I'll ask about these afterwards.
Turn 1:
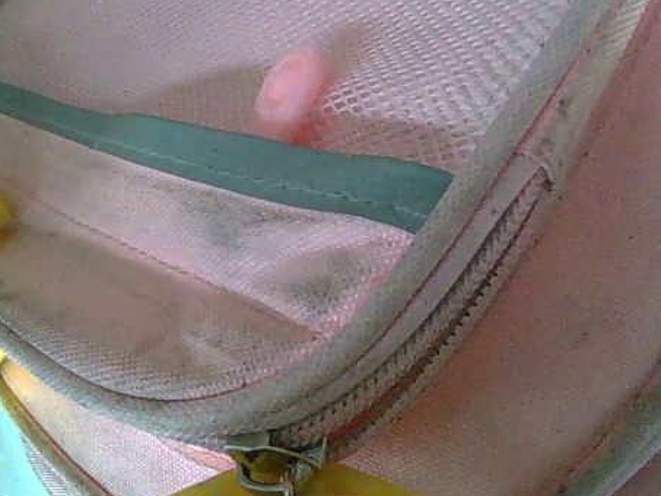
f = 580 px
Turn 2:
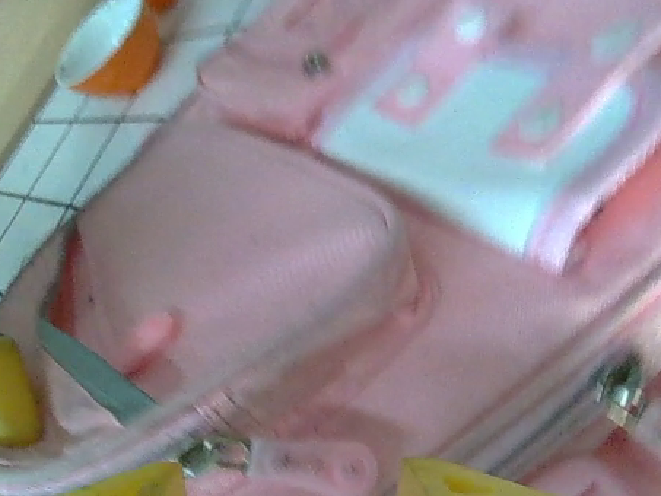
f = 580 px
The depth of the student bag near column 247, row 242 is 189 millimeters.
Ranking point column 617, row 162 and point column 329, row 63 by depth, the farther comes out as point column 329, row 63.
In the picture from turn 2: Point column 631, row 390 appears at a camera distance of 145 millimeters.
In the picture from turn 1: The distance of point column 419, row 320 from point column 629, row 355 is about 29 millimeters.
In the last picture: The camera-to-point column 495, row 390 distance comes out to 150 millimeters.
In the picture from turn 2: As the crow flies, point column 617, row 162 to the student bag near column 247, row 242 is 111 millimeters.
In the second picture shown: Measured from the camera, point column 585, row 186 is 168 millimeters away.
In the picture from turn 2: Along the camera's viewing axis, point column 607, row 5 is 202 millimeters out.
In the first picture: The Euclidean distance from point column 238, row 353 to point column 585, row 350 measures 51 millimeters.
